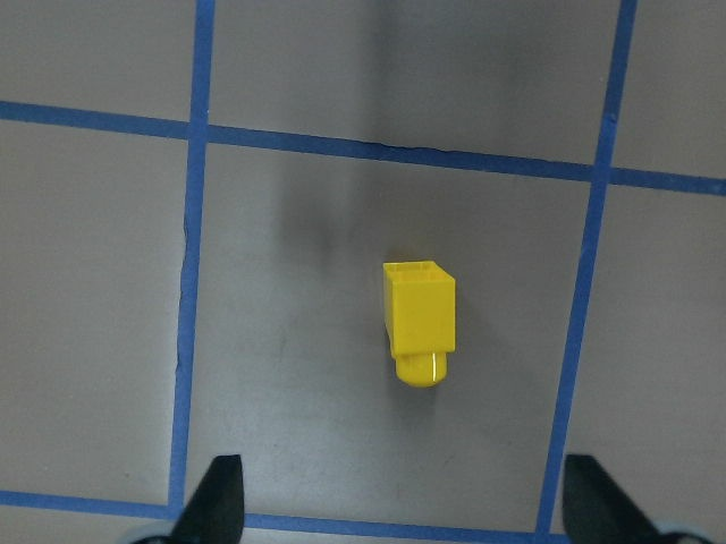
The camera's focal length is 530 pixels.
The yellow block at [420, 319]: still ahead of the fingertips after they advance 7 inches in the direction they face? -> nope
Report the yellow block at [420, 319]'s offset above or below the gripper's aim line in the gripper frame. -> 0.9 inches up
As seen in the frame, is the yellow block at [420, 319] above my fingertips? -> yep
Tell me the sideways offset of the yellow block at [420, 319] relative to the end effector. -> 0.5 inches to the right
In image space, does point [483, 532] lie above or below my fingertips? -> below
